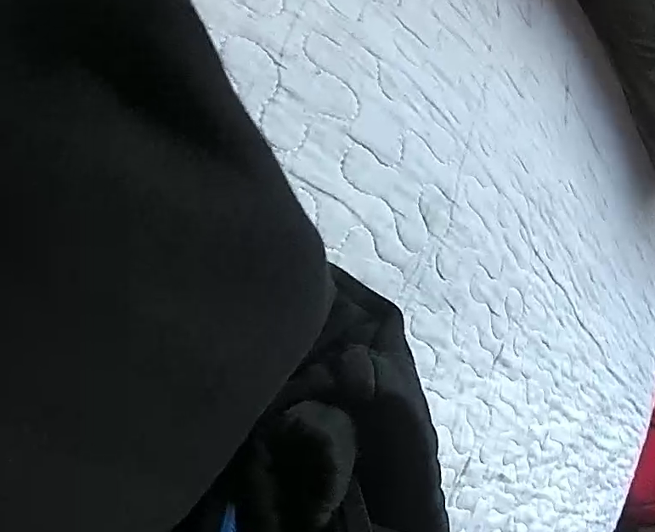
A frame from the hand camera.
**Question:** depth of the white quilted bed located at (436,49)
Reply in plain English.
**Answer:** The estimated depth of the white quilted bed located at (436,49) from the camera is 22.6cm.

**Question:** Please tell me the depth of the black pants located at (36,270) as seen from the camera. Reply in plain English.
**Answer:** The distance from the camera to the black pants located at (36,270) is 8.5cm.

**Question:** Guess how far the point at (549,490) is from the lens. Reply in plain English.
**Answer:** In camera coordinates, the point at (549,490) has a depth of 34.5cm.

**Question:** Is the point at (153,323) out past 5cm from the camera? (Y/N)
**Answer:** Y

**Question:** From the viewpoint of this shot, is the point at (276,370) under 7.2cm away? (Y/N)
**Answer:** N

